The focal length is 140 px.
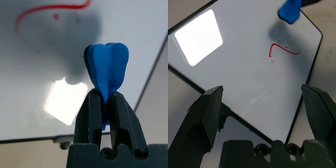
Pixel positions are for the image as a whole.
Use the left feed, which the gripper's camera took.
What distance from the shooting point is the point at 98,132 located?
0.08m

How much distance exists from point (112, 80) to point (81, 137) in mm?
54

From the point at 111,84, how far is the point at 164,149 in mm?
61

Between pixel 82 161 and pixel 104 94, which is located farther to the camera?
pixel 104 94

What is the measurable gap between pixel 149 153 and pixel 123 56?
0.238ft

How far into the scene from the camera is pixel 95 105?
9.9 centimetres

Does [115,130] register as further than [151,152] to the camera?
Yes

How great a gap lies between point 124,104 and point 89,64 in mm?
40

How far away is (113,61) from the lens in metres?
0.11

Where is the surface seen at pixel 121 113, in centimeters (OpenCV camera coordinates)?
(2.5, 2.0, 9.1)

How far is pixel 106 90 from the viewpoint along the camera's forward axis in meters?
0.11

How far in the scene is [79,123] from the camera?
0.09 metres

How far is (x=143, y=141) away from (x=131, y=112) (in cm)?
2.2

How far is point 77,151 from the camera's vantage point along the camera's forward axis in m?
0.06

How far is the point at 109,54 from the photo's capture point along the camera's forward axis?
107 millimetres

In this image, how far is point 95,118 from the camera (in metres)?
0.09

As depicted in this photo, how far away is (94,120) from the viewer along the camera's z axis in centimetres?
8.7

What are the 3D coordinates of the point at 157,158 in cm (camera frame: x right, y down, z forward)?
(3.3, 3.4, 5.9)

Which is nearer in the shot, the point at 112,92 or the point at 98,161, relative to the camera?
the point at 98,161

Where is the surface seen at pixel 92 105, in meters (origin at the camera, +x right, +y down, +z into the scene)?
(0.007, 0.016, 0.099)

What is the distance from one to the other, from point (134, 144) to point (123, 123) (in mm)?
15
